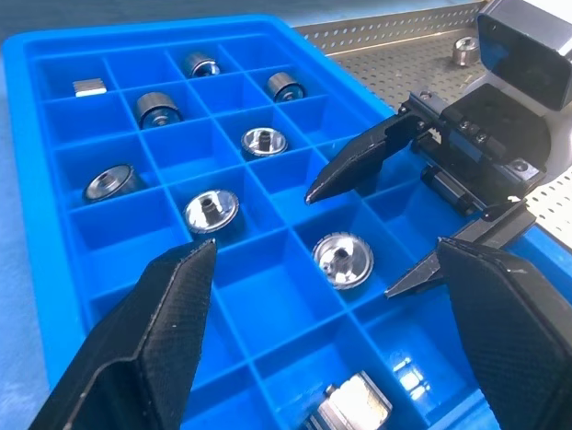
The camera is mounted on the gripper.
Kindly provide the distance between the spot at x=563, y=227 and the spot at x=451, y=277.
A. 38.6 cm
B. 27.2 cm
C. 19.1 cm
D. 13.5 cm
B

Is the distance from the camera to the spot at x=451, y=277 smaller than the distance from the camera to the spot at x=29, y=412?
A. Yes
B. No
A

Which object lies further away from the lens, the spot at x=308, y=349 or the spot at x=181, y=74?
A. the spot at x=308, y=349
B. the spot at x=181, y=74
B

